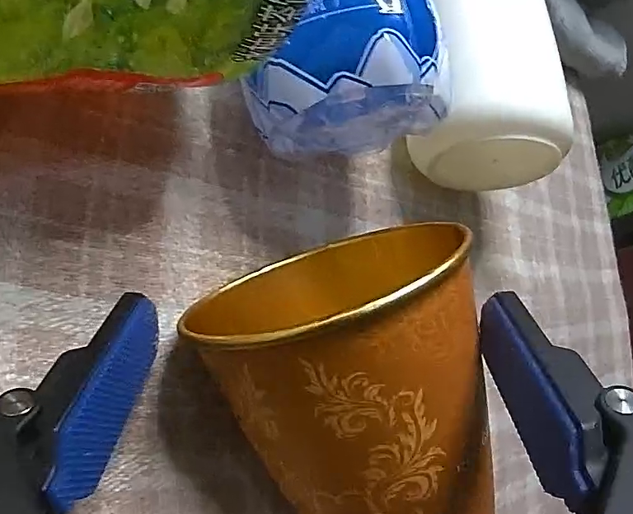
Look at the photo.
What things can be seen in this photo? There is an orange-brown cup with a gold rim, a white container, a blue and white plastic-wrapped item, a green package with a red edge, a checked cloth and two gripper jaws.
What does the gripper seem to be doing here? It seems to be lining up its two jaws around a cup, either to grasp it or after letting it go.
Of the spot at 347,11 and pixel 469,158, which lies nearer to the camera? the spot at 347,11
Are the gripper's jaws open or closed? The jaws are spread open.
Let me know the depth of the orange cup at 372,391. 93 mm
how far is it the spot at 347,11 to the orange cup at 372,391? 88 mm
